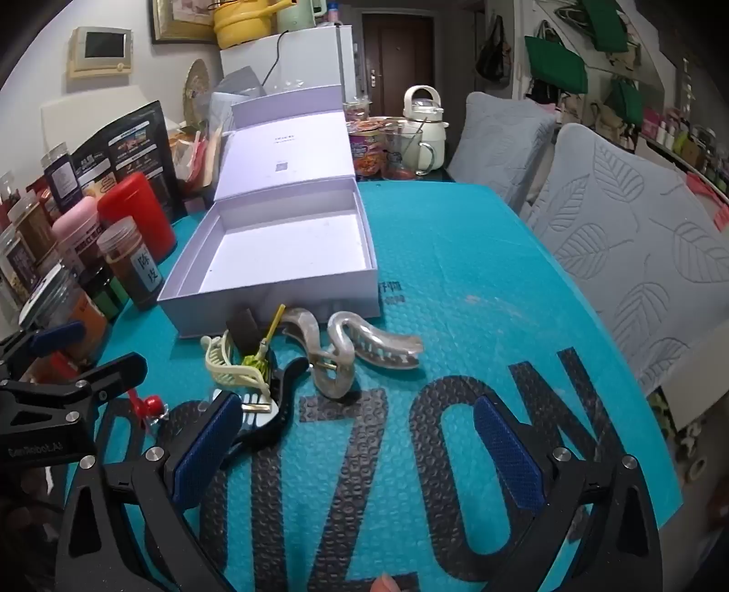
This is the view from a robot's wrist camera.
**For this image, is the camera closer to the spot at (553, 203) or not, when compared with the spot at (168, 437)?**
no

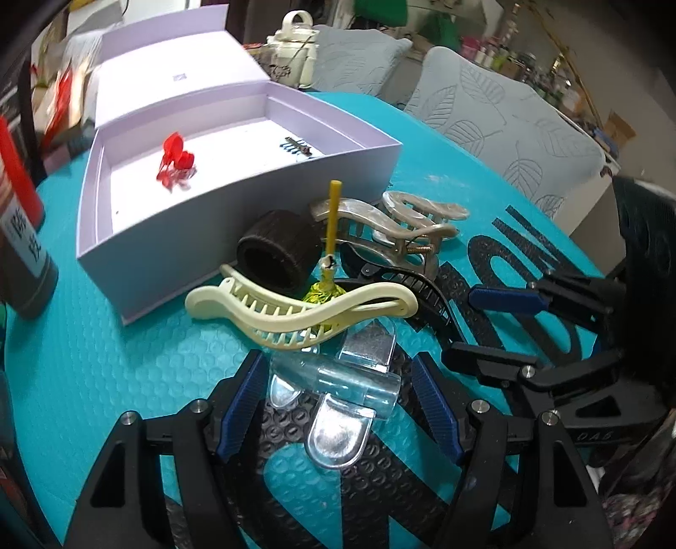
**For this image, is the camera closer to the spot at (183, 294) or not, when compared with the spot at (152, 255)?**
no

